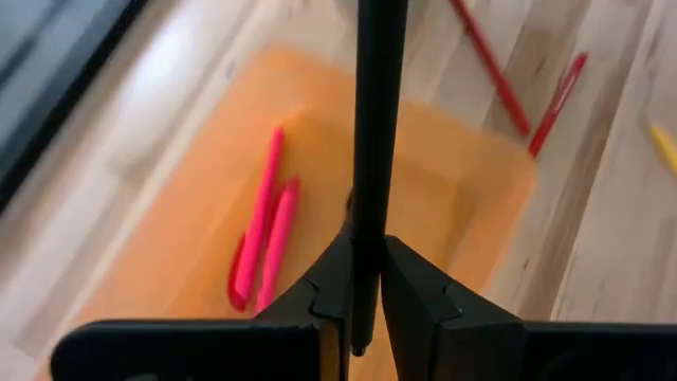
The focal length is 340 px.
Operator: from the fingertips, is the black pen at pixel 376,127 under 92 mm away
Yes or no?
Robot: Yes.
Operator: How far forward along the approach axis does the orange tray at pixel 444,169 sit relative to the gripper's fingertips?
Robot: 15.1 cm.
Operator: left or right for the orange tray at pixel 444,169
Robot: Right.
